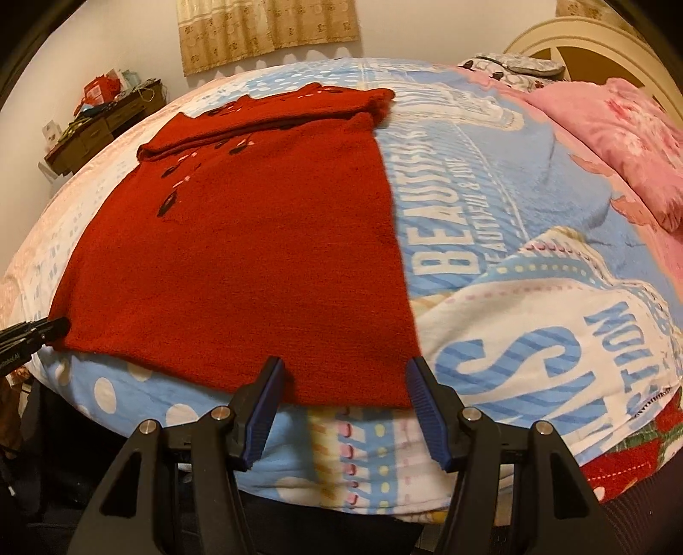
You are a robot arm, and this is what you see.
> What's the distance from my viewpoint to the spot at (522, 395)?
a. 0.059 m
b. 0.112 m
b
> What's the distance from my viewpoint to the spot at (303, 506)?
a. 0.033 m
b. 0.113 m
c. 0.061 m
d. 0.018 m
b
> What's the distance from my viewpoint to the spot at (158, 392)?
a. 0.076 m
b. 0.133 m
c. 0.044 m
b
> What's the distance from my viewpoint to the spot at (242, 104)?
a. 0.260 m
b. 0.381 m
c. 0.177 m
b
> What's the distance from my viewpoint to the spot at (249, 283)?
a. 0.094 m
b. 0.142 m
b
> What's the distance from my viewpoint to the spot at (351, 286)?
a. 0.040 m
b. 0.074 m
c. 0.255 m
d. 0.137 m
d
